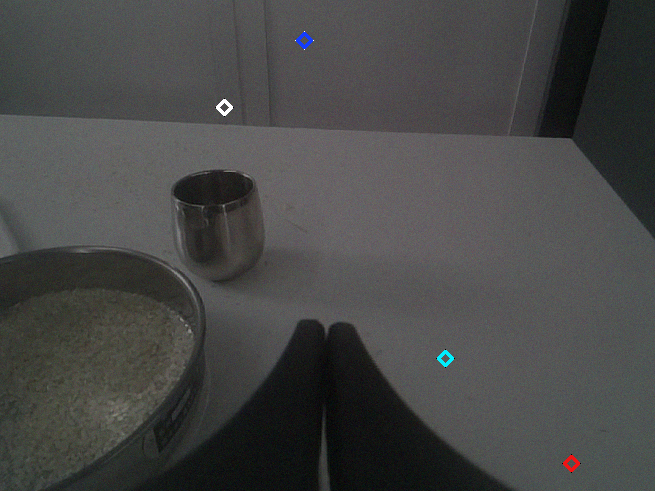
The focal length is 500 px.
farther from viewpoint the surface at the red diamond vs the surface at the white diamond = the surface at the white diamond
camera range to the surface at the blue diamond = 102 cm
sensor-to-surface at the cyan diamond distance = 35 cm
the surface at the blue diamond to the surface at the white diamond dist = 23 cm
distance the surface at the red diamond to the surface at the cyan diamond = 9 cm
